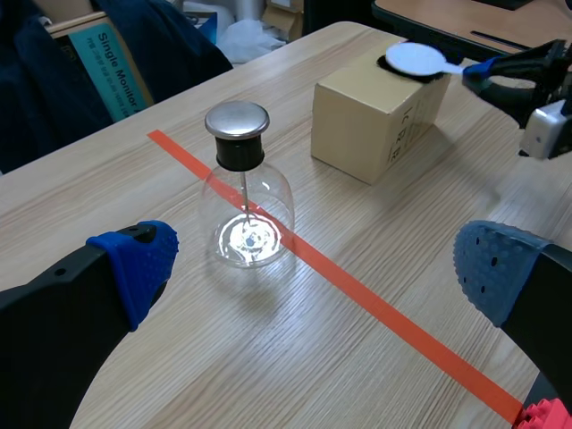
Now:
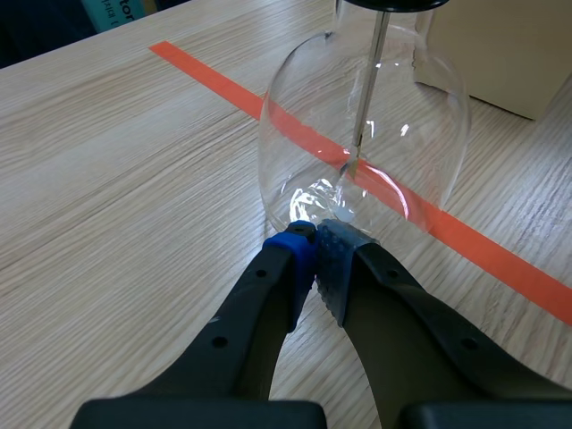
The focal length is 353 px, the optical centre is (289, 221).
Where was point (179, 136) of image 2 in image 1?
[164, 197]
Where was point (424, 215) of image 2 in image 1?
[292, 242]
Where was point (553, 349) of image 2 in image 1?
[338, 305]
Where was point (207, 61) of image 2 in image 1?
[183, 145]
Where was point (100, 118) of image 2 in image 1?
[118, 185]
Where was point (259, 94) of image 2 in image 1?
[213, 169]
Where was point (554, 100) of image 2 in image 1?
[387, 171]
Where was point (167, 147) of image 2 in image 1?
[157, 204]
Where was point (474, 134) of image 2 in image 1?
[334, 194]
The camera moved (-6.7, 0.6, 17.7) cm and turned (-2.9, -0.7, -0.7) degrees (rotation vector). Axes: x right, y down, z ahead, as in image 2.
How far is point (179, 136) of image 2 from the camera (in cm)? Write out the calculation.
Match in image 1: (164, 197)
Lens distortion: small
With the camera's turn undone = (164, 197) rotated by (2.9, 0.7, 0.7) degrees = (169, 178)
Parallax in y = 178 − 136 = 42 px
Pixels from centre = 178 − 221 = -43 px
Depth = (focal length × move down − pixels from centre × move ahead) / parallax = (353 × 0.6 − (-43) × 17.7) / 42 = (211.8 − (-761.1)) / 42 = 972.9 / 42 = 23.2 cm
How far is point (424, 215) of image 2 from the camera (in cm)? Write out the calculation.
Match in image 1: (292, 242)
Lens distortion: small
With the camera's turn undone = (292, 242) rotated by (2.9, 0.7, 0.7) degrees = (296, 224)
Parallax in x = 296 − 424 = -128 px
Pixels from centre = 296 − 289 = 7 px
Depth = (focal length × move right − pixels from centre × move ahead) / parallax = (353 × (-6.7) − 7 × 17.7) / (-128) = (-2365.1 − 123.9) / (-128) = -2489 / (-128) = 19.4 cm
